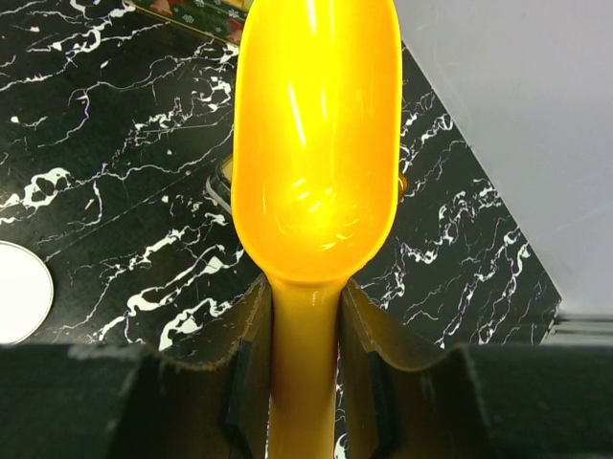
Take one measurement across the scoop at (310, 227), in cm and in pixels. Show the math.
Real size ≈ 5.2 cm
Edge pixels: (234, 225), (388, 231)
Size in pixels = √((388 − 234)² + (231 − 225)²) = 154 px
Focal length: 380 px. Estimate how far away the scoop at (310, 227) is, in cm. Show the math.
Depth = focal length × real size ÷ size in pixels = 380 × 5.2 ÷ 154 = 12.8 cm
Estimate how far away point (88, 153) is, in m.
0.340
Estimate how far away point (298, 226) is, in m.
0.133
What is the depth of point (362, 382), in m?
0.085
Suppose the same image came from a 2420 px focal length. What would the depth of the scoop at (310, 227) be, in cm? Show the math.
Depth = focal length × real size ÷ size in pixels = 2420 × 5.2 ÷ 154 = 81.7 cm
